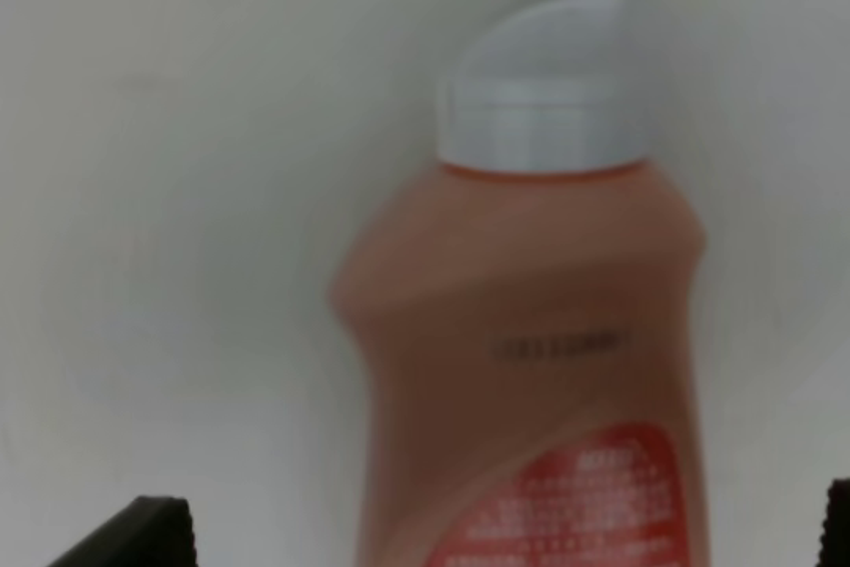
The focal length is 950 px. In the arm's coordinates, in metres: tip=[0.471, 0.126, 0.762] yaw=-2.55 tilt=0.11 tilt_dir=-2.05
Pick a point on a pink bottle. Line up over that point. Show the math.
Pink bottle: at (510, 298)
Going straight down, the gripper lands at: (516, 503)
Gap right in the picture ~ 0.001 m
Gap up in the picture ~ 0.026 m
Picture right, in the arm's axes = (cos(yaw), sin(yaw)) = (cos(-2.55), sin(-2.55)) = (-0.830, -0.558)
Picture up, in the arm's axes = (-sin(yaw), cos(yaw)) = (0.558, -0.830)
Move = gap right * picture right + gap up * picture up = 0.001 * (-0.830, -0.558) + 0.026 * (0.558, -0.830) = (0.014, -0.022) m
Goal = tip + move = (0.471, 0.126) + (0.014, -0.022) = (0.485, 0.104) m
Length of the move = sqrt(0.014**2 + (-0.022)**2) = 0.026 m
Lined up before the move (within 0.02 m)? 0.026 >= 0.02, so no
